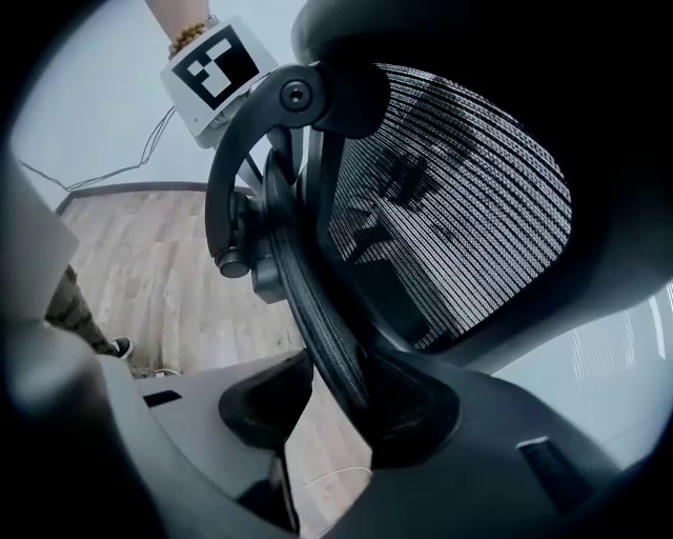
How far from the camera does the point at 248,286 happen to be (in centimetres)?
92.7

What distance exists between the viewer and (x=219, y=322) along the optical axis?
723 mm

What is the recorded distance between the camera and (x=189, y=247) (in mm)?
850

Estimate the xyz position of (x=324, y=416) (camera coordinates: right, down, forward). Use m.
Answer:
(-0.073, 0.797, 0.674)

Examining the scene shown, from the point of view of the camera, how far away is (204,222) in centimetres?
101.0

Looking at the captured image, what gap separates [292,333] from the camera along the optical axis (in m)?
0.894

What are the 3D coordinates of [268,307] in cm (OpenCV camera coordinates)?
(-42.4, 24.0, 91.6)

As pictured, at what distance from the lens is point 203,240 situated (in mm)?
934

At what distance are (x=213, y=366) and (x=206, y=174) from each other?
1521mm

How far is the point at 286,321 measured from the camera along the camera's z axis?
91.7 cm

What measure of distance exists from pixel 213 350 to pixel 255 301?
0.358 metres

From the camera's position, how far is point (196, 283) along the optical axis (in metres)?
0.763

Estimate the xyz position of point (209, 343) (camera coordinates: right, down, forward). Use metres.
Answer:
(-0.657, 0.385, 0.641)

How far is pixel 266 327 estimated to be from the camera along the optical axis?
2.754ft
